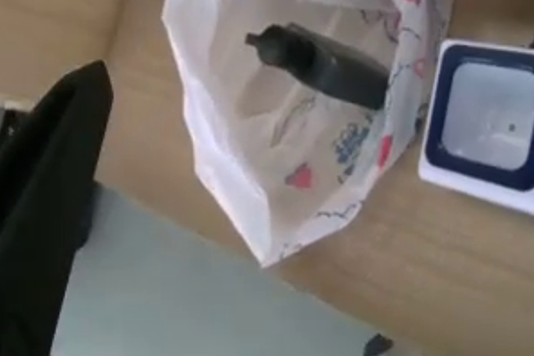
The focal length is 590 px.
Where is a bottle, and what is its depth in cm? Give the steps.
Position in the image: (332, 67)
Endpoints: (308, 85), (329, 38)
Size in pixels = sqrt((329 - 308)^2 + (85 - 38)^2) = 51 px
Real size: about 4.1 cm
Depth = focal length * real size / size in pixels = 590 * 4.1 / 51 = 47.4 cm
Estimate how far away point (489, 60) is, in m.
0.40
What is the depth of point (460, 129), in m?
0.41
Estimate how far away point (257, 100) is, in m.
0.63
